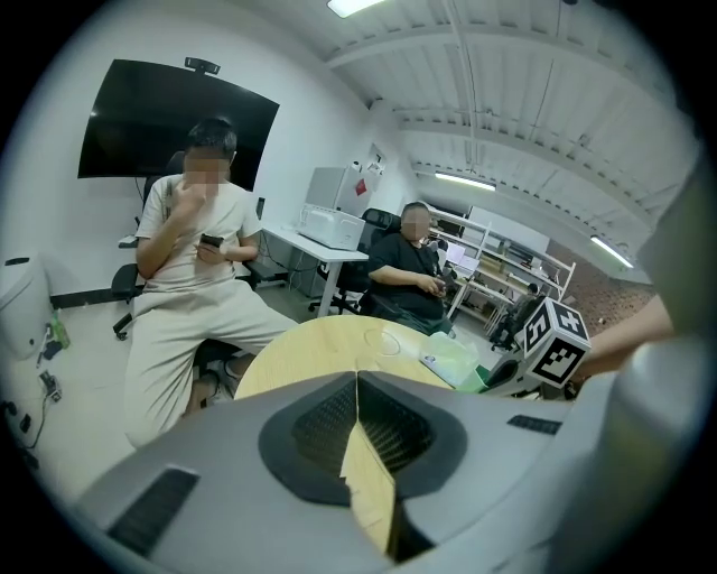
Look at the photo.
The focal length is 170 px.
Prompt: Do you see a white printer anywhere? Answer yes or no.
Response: yes

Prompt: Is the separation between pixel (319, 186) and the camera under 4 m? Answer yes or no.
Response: yes

